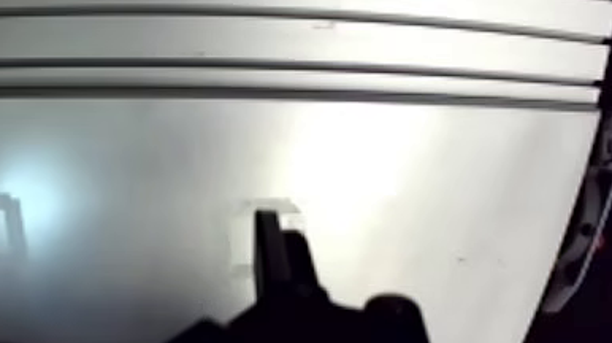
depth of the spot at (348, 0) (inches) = 21.5
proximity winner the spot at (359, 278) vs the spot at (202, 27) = spot at (202, 27)
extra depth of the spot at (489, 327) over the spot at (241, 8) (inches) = 8.8
